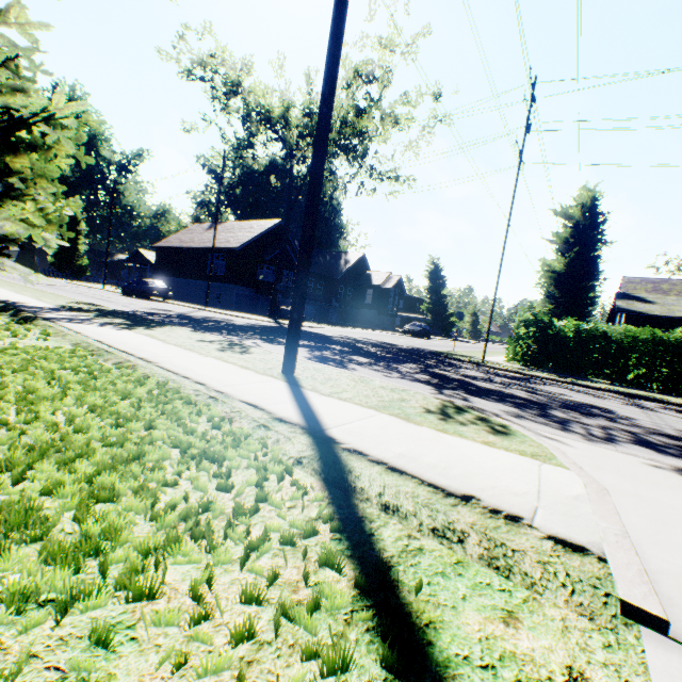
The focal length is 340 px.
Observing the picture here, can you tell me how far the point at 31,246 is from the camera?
73688 mm

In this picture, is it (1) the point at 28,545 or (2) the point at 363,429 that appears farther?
(2) the point at 363,429

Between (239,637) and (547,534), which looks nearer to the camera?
(239,637)

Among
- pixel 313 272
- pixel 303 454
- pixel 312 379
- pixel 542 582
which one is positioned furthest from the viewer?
pixel 313 272

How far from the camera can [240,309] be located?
114 ft

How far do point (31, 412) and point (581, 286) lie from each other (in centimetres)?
2355

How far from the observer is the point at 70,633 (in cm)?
113

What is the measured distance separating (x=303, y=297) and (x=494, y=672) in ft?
15.5

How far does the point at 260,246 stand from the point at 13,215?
32.4 m

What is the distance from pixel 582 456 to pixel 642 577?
224cm

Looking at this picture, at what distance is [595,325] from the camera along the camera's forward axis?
14445mm

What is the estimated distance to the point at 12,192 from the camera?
5.17m

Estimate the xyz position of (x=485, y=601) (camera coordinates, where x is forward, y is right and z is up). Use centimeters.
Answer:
(154, 65, -118)

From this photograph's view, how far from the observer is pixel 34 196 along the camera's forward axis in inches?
205

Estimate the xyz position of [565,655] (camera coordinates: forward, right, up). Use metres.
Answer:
(1.33, 0.87, -1.23)

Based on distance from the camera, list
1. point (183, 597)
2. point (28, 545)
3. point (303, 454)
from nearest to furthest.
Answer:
point (183, 597) < point (28, 545) < point (303, 454)

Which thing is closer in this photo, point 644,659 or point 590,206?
point 644,659

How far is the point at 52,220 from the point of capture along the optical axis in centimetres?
498

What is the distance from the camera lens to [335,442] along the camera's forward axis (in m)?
2.88

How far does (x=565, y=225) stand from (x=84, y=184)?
3721 inches

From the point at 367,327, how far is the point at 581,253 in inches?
1110

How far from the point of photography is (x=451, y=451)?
10.2ft

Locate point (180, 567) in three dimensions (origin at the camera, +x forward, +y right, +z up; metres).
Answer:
(1.47, -0.69, -0.97)
